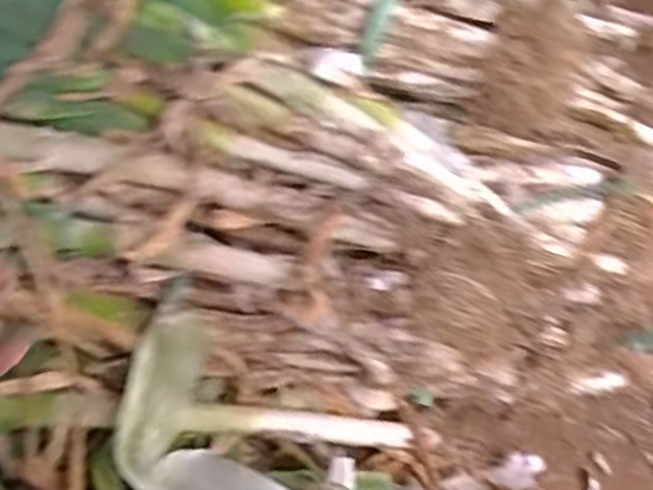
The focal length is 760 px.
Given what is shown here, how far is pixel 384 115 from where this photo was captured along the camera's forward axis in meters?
0.727

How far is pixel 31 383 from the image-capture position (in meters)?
0.708

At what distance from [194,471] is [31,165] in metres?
0.311

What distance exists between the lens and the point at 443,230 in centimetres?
61.7

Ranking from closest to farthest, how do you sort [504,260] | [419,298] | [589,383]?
[419,298], [504,260], [589,383]

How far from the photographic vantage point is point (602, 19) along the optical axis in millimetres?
946

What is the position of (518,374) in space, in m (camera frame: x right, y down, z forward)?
(0.182, 0.123, 0.713)

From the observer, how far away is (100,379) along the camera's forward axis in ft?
2.405

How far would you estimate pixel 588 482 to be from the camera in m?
0.745

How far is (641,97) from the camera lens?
34.59 inches

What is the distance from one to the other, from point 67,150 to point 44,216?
62mm

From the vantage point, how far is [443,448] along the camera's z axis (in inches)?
29.58

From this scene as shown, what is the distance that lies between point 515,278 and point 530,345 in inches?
2.65

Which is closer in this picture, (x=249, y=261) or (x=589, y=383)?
(x=249, y=261)

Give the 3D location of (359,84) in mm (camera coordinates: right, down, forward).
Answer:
(31, -149, 710)

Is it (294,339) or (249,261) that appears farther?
(294,339)

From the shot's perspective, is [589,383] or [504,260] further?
[589,383]

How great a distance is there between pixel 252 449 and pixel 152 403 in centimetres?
11.3

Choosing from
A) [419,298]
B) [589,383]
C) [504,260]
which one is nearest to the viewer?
[419,298]

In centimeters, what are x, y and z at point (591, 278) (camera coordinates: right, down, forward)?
(24.7, 3.1, 69.9)

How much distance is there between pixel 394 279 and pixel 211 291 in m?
0.173

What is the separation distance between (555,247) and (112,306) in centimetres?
40.2

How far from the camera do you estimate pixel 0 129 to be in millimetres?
691
